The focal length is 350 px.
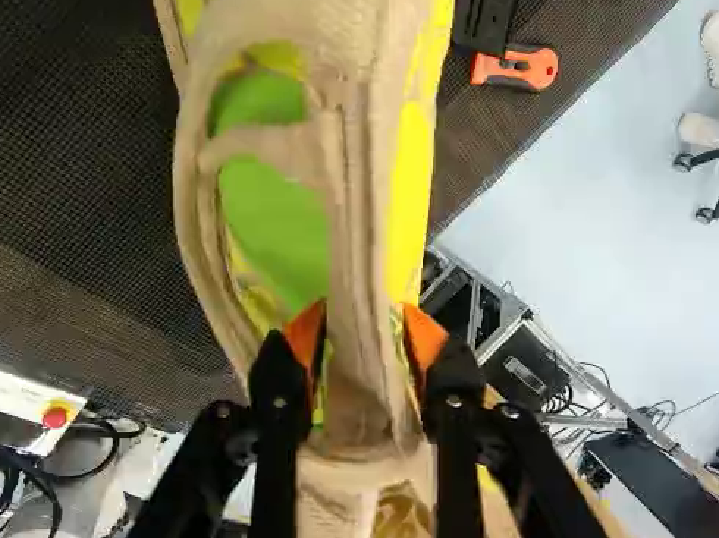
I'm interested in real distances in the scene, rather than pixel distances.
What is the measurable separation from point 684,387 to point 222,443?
295.9 cm

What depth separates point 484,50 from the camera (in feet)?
1.108

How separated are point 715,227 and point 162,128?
88.51 inches

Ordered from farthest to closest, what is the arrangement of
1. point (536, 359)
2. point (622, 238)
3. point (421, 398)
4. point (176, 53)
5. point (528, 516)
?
point (622, 238)
point (536, 359)
point (176, 53)
point (421, 398)
point (528, 516)

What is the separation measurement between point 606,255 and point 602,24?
1332mm

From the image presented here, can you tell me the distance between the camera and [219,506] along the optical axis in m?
0.114

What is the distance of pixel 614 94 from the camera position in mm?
1145

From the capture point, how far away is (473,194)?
1.400 ft

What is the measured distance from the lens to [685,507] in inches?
65.57

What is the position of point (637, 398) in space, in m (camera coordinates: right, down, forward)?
(1.608, 0.748, 1.989)

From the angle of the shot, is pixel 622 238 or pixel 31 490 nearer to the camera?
pixel 31 490

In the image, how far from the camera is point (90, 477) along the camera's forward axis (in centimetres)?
56.7

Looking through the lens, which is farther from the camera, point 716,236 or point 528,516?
point 716,236

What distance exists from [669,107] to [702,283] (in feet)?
3.386

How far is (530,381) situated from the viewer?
0.805 metres

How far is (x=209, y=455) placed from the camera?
10.9 centimetres

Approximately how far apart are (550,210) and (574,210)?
0.111 m

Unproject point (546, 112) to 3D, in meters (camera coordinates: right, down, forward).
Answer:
(0.224, -0.188, 0.408)

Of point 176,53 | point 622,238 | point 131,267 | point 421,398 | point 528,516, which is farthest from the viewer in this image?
point 622,238

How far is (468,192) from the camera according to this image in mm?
424

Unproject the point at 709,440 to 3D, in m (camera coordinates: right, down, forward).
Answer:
(2.700, 1.327, 2.603)

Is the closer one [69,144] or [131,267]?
[69,144]

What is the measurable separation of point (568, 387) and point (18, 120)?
3.563 feet
